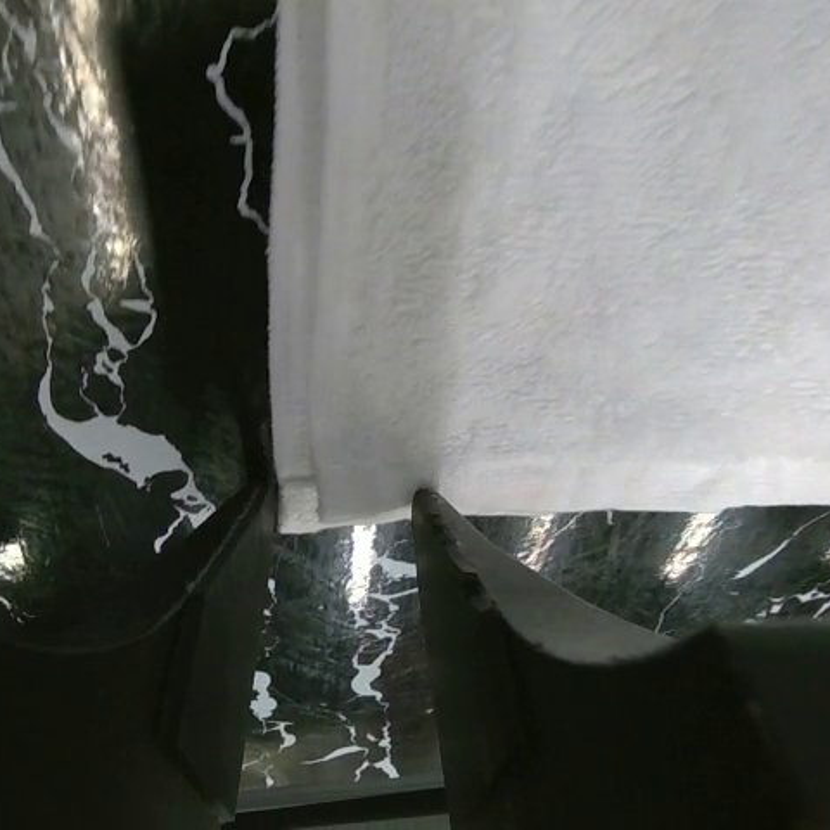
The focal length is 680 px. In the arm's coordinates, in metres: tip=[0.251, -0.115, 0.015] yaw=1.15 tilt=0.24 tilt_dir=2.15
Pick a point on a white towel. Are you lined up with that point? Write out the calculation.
White towel: pixel (587, 234)
Going straight down, the gripper lands at: (340, 504)
Offset right in the picture: about 0.043 m
Offset up in the picture: about 0.061 m
Picture right, in the arm's axes = (cos(yaw), sin(yaw)) = (cos(1.15), sin(1.15)) = (0.408, 0.913)
Picture up, in the arm's axes = (-sin(yaw), cos(yaw)) = (-0.913, 0.408)
Move = offset right * picture right + offset up * picture up = 0.043 * (0.408, 0.913) + 0.061 * (-0.913, 0.408) = (-0.038, 0.064) m
Target = tip + move = (0.251, -0.115) + (-0.038, 0.064) = (0.213, -0.051) m
Length of the move = sqrt((-0.038)^2 + 0.064^2) = 0.074 m
Lined up (within 0.02 m)? 0.074 >= 0.02, so no
